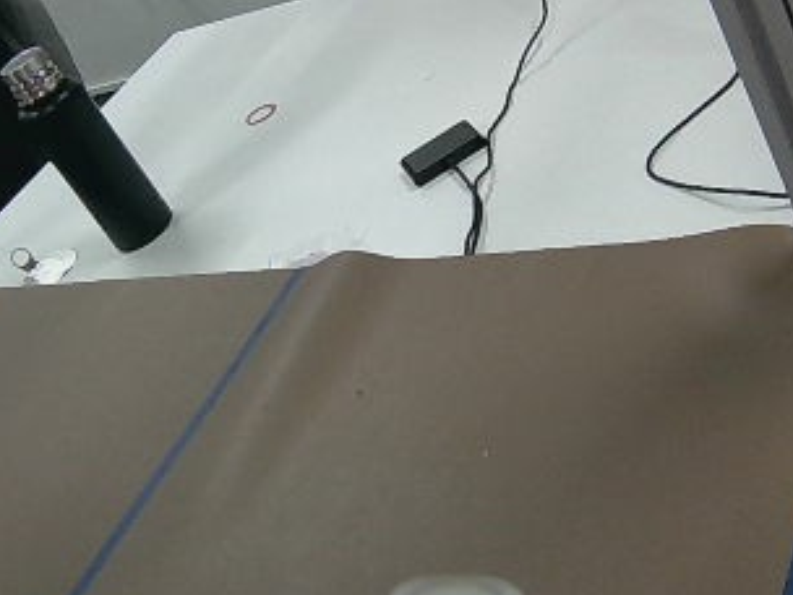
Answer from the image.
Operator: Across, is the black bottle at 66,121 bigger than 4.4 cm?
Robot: yes
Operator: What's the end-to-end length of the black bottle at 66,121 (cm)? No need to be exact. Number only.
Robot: 23
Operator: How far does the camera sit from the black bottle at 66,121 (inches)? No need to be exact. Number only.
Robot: 47
